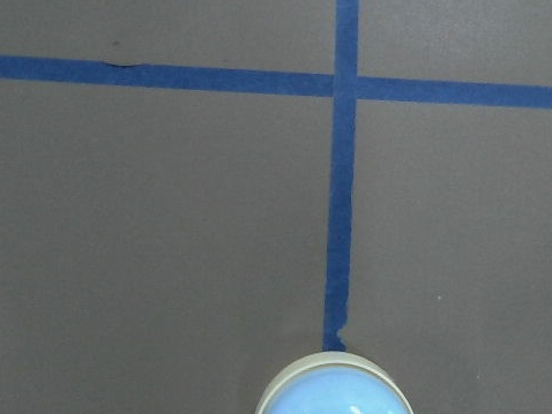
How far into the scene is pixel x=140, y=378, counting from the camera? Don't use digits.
Two hundred eighteen millimetres
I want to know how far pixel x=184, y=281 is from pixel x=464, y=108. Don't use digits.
One hundred thirty-eight millimetres
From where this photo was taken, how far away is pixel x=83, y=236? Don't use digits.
Two hundred twenty-one millimetres
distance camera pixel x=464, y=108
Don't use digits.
Two hundred twenty-two millimetres
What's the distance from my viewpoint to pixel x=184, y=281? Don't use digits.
Two hundred twenty millimetres
